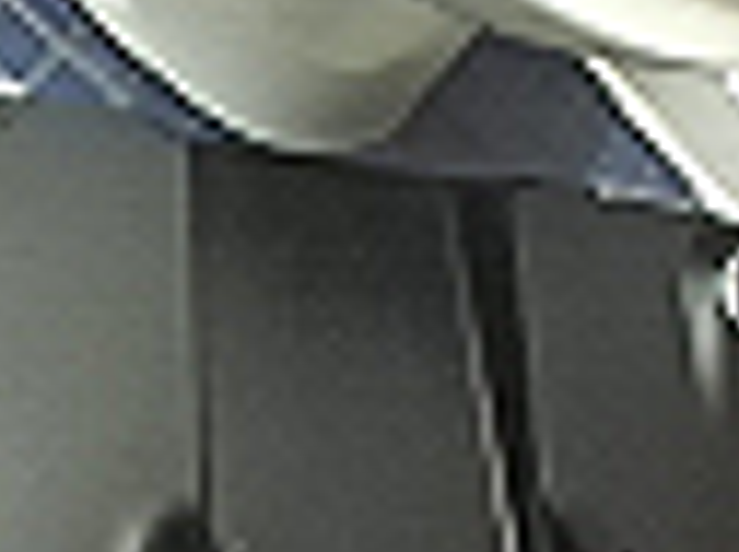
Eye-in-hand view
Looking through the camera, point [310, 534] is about 51 centimeters away.
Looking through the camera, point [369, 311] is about 58 centimeters away.
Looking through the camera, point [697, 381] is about 63 centimeters away.
